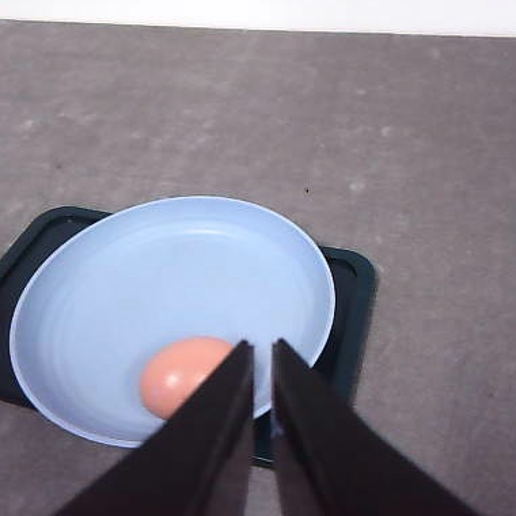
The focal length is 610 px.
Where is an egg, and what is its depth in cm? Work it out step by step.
Location: (174, 374)
Edge pixels: (144, 405), (208, 337)
Size in pixels = √((208 − 144)² + (405 − 337)²) = 93 px
True size ≈ 4.9 cm
Distance = focal length × true size ÷ size in pixels = 610 × 4.9 ÷ 93 = 32.1 cm
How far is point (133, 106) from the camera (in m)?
0.63
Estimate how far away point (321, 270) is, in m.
0.40
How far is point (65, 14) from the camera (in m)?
0.80
